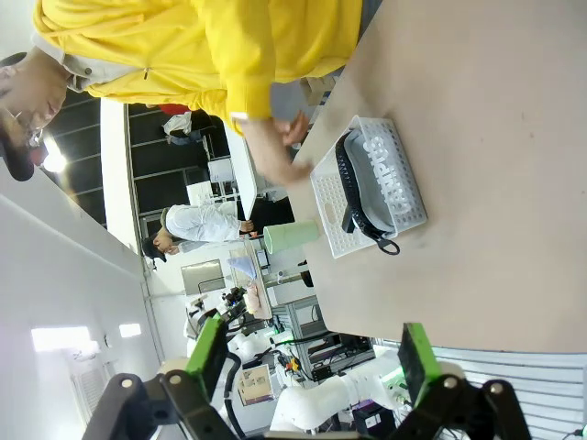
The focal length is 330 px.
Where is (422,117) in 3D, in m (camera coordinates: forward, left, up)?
(0.470, -0.207, 0.174)

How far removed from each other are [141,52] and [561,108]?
625 mm

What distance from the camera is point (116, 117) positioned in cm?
427.5

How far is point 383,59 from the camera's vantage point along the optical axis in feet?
1.677

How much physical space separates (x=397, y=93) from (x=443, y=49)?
0.131 metres

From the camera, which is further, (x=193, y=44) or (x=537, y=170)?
(x=193, y=44)

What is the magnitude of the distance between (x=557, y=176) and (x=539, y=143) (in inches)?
1.65

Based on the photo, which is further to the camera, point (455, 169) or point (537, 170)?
point (455, 169)

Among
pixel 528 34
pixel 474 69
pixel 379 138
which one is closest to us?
pixel 528 34

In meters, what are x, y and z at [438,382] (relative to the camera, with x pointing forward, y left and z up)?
(0.096, -0.050, -0.051)

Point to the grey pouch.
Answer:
(367, 181)

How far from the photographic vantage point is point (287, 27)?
53.9 centimetres

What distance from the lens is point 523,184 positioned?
32.2 centimetres

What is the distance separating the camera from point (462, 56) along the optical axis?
0.356 metres

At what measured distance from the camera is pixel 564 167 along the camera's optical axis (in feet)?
0.853

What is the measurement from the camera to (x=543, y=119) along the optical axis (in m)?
0.273

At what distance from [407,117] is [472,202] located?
0.182 meters

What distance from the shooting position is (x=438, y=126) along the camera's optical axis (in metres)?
0.441
